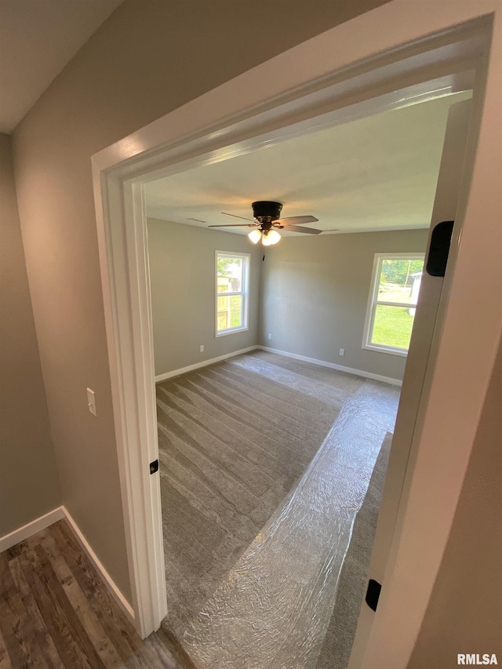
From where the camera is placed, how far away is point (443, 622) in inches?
16.5

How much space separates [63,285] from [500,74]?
4.85 ft

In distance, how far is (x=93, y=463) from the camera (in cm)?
135

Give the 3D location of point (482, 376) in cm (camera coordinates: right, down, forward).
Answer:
(30, 5, 33)

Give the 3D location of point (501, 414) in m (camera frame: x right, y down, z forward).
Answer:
(0.33, 0.10, 0.34)

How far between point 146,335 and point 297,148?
1.23 metres

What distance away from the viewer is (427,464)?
15.1 inches

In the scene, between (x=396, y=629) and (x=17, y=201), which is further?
(x=17, y=201)

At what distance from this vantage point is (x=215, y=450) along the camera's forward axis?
2.57 m

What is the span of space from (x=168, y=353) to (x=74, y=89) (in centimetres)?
347

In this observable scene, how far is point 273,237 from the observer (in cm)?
255

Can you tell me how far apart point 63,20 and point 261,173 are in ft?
3.88

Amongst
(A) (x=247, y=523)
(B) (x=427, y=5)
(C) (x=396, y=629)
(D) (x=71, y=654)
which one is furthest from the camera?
(A) (x=247, y=523)

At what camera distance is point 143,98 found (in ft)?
2.25

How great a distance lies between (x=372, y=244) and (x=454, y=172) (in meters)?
4.16

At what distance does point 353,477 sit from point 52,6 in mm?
3032

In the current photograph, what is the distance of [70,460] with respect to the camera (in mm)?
1629

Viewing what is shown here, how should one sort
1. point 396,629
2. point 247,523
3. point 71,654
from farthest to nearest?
point 247,523 → point 71,654 → point 396,629

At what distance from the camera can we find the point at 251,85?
0.48 m

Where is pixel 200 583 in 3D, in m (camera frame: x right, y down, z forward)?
(-0.29, 1.43, 1.49)

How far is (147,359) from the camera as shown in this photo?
41.1 inches

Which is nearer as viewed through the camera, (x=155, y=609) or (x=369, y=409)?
(x=155, y=609)
